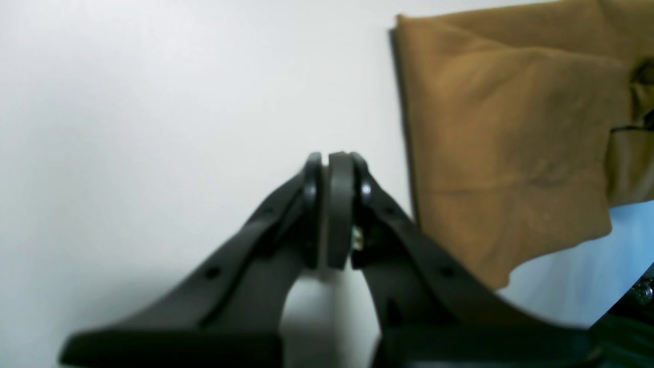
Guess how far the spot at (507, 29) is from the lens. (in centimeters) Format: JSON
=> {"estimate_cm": 17.9}
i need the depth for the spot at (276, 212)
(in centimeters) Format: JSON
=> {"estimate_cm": 8.6}
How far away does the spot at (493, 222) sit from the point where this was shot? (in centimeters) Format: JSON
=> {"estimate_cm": 17.1}
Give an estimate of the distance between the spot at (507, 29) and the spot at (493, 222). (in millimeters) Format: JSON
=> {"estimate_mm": 126}
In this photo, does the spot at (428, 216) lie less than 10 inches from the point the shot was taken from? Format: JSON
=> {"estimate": true}
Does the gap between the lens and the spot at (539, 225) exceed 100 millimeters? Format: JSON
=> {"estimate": true}
